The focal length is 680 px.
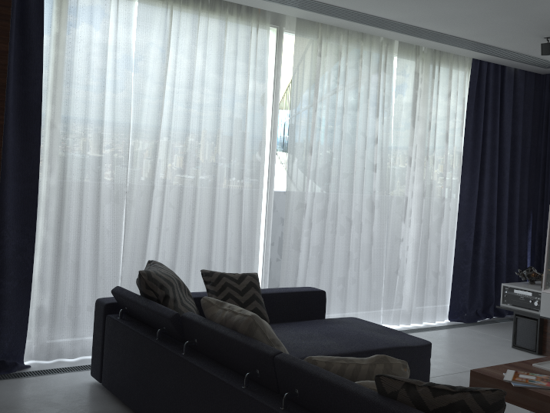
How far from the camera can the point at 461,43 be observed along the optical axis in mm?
5762

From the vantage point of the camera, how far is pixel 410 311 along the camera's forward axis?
6207 millimetres

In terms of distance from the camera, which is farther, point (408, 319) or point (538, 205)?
point (538, 205)

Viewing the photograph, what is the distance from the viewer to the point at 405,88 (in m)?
6.07

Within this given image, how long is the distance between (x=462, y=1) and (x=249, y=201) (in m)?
2.13

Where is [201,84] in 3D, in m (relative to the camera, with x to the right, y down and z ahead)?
(-0.54, -0.90, 4.97)

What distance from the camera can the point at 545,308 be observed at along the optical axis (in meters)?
5.34

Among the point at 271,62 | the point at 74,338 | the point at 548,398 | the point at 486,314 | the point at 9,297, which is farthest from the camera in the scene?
the point at 486,314

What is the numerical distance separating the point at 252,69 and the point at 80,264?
6.30 feet

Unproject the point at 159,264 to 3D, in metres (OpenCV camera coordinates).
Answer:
(-0.68, 0.34, 4.06)

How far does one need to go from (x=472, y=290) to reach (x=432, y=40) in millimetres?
2542

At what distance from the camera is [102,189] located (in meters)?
4.65

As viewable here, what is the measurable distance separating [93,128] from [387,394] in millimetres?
3077

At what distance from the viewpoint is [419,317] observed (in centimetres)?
629

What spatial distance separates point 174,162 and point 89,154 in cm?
62

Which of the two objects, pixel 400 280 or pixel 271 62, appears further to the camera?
pixel 400 280

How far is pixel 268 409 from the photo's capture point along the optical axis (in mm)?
2554

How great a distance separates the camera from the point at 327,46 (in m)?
5.56

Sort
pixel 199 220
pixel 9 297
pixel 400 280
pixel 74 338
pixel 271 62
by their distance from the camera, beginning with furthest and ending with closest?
pixel 400 280 → pixel 271 62 → pixel 199 220 → pixel 74 338 → pixel 9 297

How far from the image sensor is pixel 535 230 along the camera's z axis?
711cm

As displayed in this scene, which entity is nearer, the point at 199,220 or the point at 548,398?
the point at 548,398

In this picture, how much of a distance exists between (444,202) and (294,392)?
4.15m

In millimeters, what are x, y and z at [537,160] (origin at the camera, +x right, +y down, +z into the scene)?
(2788, -488, 7085)
